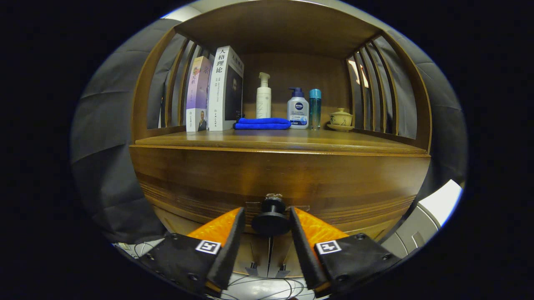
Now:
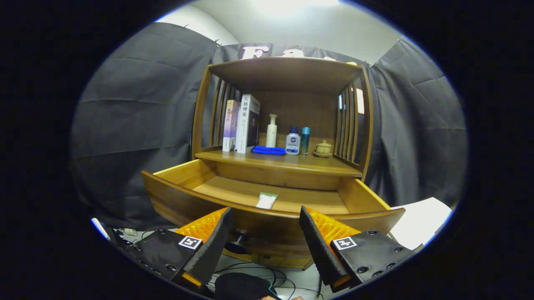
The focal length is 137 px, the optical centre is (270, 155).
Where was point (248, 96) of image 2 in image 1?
[226, 48]
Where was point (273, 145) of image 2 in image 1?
[267, 115]
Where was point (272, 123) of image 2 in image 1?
[263, 85]
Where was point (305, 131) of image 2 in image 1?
[315, 95]
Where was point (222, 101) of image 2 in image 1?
[187, 64]
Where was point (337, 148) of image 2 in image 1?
[356, 120]
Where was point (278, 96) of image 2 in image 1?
[267, 57]
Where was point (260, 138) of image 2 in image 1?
[246, 111]
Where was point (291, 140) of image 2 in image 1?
[296, 107]
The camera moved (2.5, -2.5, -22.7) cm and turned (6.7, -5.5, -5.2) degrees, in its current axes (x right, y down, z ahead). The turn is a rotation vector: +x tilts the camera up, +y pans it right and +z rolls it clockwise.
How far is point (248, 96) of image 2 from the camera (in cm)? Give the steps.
Match in image 1: (226, 48)
Lens distortion: too large to triangulate
Estimated depth ≈ 50.2 cm
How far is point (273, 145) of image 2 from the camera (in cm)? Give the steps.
Match in image 1: (267, 115)
Lens distortion: too large to triangulate
Estimated depth ≈ 60.9 cm
